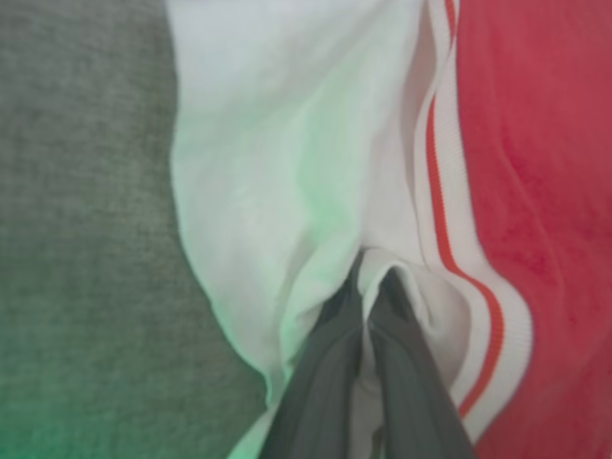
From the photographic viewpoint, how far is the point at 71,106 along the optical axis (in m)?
0.068

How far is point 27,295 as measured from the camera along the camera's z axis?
0.216ft

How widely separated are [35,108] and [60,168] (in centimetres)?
1.1

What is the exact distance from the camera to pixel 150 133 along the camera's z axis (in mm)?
76

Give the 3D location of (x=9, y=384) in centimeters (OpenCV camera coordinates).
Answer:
(-4.7, 2.4, 6.7)

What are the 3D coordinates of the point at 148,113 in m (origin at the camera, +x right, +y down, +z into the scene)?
(-0.030, -0.023, 0.076)

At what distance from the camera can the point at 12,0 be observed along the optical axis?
2.57 inches

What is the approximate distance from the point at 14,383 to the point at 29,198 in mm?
30

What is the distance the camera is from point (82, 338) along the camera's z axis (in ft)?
0.236

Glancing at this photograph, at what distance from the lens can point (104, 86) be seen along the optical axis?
71mm

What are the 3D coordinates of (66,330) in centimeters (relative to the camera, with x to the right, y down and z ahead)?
(-4.0, 1.7, 7.1)

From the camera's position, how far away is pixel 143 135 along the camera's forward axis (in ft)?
0.247

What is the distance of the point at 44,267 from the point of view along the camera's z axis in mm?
67

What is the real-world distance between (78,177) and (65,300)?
21mm

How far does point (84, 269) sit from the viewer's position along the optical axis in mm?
71

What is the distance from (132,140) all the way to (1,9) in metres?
0.029
